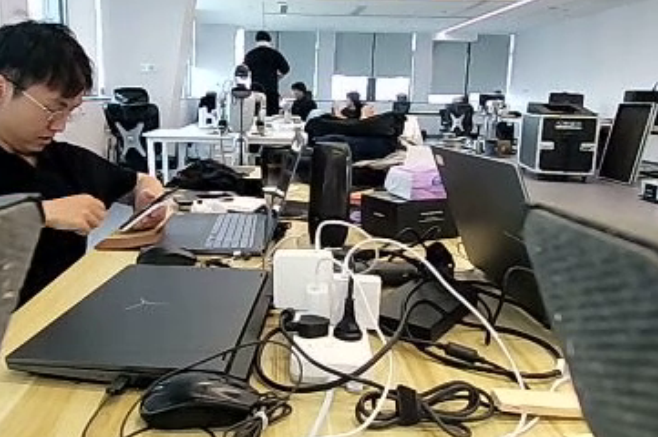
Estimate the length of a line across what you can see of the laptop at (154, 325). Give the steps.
Real span ≈ 27.0 cm
Edge pixels: (48, 325), (263, 325)
Span in the image = 263 - 48 = 215 px
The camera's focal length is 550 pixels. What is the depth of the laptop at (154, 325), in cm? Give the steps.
Distance = focal length · real span / span in the image = 550 · 27.0 / 215 = 69.1 cm
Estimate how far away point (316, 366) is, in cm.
59.9
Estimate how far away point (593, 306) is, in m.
0.073
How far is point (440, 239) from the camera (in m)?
1.262
